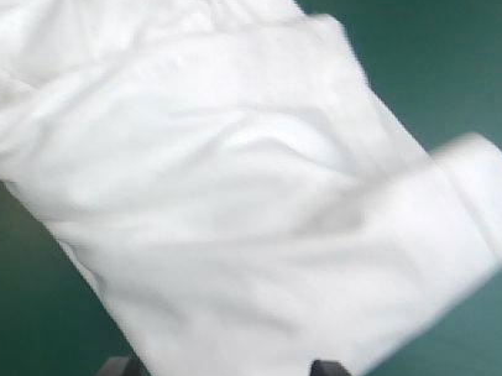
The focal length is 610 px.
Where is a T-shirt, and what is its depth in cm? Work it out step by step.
Position in the image: (218, 210)
Endpoints: (69, 256), (343, 29)
Size in pixels = √((343 - 69)² + (256 - 29)²) = 356 px
True size ≈ 17.4 cm
Depth = focal length · true size / size in pixels = 610 · 17.4 / 356 = 29.8 cm
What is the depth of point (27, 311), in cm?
31.7
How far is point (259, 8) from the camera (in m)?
0.31
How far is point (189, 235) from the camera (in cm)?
28.3
